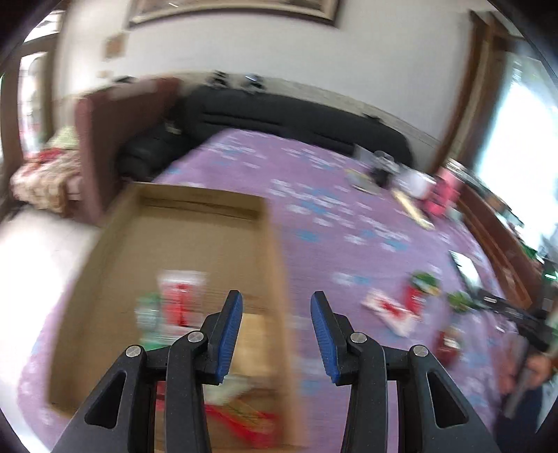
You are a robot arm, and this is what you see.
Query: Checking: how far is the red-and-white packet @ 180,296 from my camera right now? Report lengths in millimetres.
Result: approximately 176 mm
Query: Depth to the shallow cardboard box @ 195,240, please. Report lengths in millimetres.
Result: approximately 258 mm
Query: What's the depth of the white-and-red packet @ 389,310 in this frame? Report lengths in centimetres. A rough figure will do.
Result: approximately 23 cm
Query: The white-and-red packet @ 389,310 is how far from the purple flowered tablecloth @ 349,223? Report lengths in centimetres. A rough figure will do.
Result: approximately 19 cm
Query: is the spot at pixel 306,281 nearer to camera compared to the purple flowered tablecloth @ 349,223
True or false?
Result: true
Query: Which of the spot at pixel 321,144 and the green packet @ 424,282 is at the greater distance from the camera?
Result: the spot at pixel 321,144
